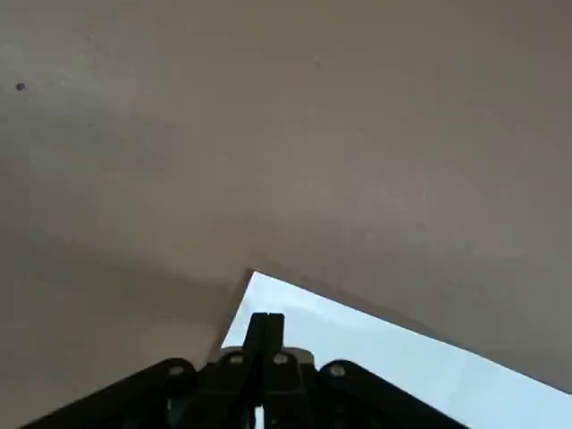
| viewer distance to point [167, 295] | 17.9 cm |
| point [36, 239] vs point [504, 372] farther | Point [504, 372] |
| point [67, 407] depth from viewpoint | 8.7 cm |
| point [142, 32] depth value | 16.3 cm |
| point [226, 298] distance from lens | 18.4 cm |
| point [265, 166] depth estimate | 18.0 cm |
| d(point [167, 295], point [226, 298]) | 3.0 cm |
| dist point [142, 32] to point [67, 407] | 15.6 cm |
